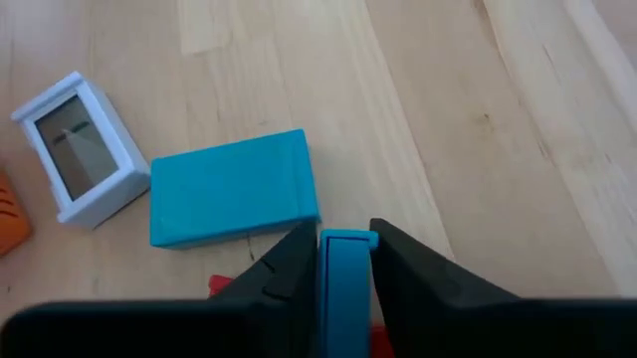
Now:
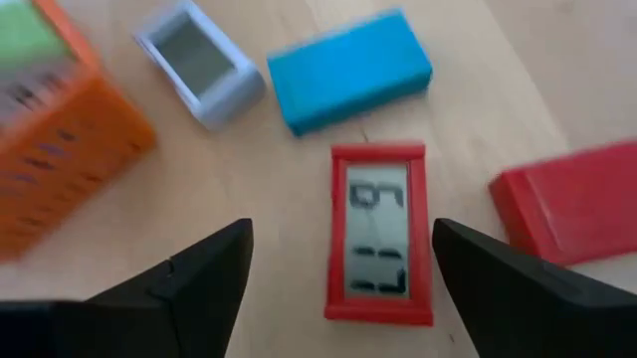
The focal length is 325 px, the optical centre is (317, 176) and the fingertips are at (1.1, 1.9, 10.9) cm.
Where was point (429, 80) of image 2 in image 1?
[317, 217]
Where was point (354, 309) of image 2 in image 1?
out of view
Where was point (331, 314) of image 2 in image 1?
out of view
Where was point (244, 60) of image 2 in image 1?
[127, 161]
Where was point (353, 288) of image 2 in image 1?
out of view
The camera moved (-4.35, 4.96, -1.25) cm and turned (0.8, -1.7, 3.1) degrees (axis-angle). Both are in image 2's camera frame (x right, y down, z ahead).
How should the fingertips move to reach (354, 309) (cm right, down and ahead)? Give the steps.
Same point in image 1: out of view, so can't triangulate
Depth: about 10.8 cm
Right of the camera = (x - centre x) * depth / focal length = (354 - 317) * 10.8 / 325 = 1.2 cm
Down from the camera = (y - centre y) * depth / focal length = (309 - 176) * 10.8 / 325 = 4.4 cm
Offset = (right, down, depth) - fingertips = (1.2, 4.4, 10.8) - (1.1, 1.9, 10.9) = (0.1, 2.5, -0.1) cm
Between the fingers? no
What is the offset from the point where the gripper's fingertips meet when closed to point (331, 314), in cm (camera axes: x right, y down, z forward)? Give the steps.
Same point in image 1: out of view, so can't triangulate
Depth: about 10.9 cm
Right of the camera = (x - centre x) * depth / focal length = (331 - 317) * 10.9 / 325 = 0.5 cm
Down from the camera = (y - centre y) * depth / focal length = (314 - 176) * 10.9 / 325 = 4.6 cm
Offset = (right, down, depth) - fingertips = (0.5, 4.6, 10.9) - (1.1, 1.9, 10.9) = (-0.6, 2.7, 0.0) cm
Between the fingers? no
